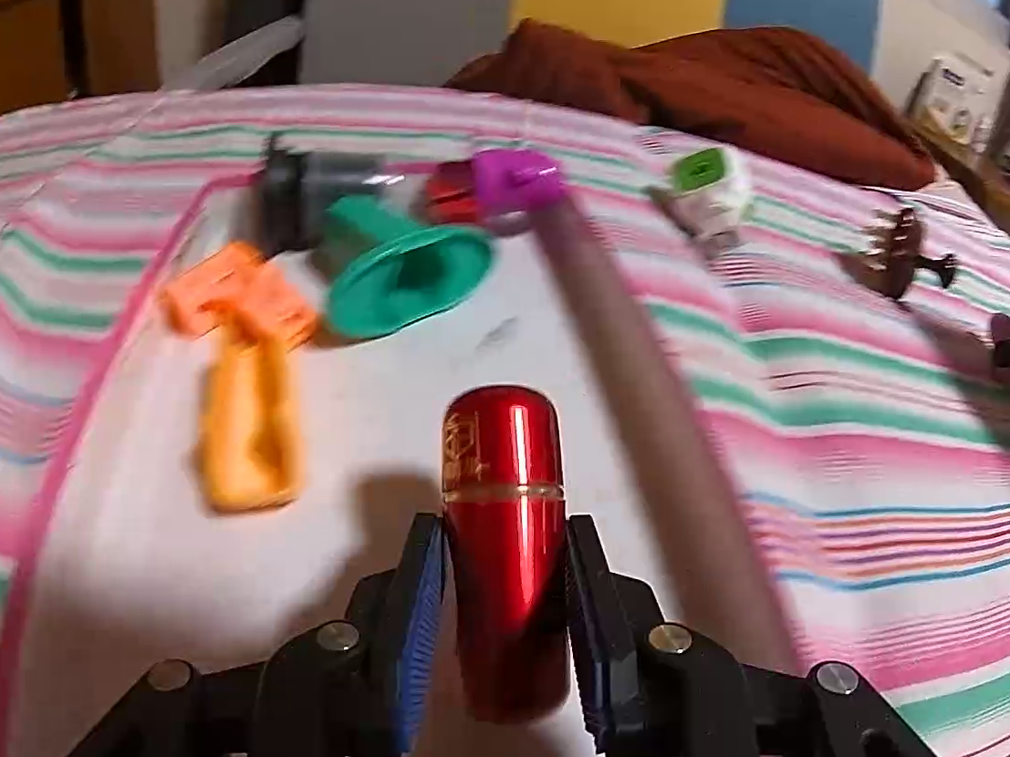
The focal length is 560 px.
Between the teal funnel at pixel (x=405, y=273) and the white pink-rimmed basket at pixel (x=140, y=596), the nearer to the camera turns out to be the white pink-rimmed basket.
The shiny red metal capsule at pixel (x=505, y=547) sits 4 in from the camera.
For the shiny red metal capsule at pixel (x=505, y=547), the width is 1 in.
